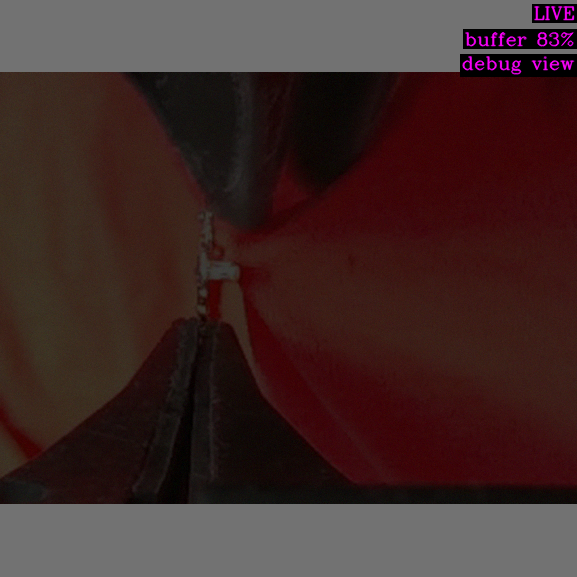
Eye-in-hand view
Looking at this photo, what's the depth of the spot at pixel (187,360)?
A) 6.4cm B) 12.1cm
B
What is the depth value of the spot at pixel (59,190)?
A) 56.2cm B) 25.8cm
B
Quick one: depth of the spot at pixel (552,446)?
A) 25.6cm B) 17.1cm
B
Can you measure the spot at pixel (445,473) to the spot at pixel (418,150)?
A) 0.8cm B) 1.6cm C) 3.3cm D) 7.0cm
D
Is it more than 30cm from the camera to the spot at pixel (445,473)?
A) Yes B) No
B
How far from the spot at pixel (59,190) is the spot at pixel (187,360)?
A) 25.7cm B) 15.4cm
B
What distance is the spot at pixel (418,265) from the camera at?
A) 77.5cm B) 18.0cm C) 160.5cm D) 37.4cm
B
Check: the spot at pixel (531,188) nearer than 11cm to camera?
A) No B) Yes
A
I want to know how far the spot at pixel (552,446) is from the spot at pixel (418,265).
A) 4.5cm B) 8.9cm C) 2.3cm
A
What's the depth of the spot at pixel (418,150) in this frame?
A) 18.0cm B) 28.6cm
A
